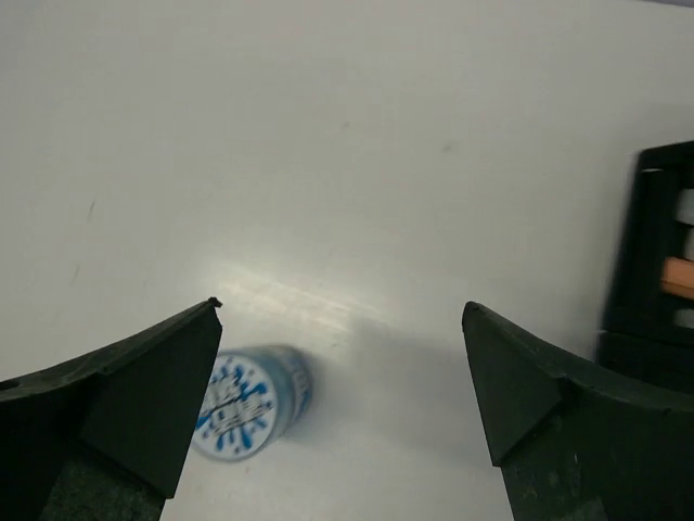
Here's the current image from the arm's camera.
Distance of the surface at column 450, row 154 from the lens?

12.7 inches

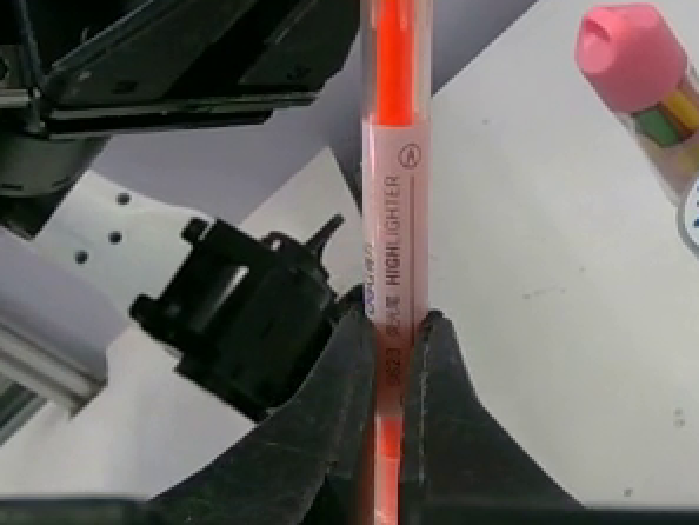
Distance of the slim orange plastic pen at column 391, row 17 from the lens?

4.7 inches

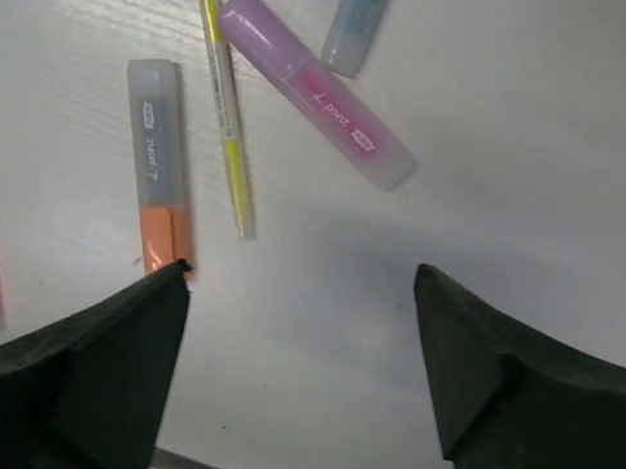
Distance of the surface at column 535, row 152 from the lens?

10.0 inches

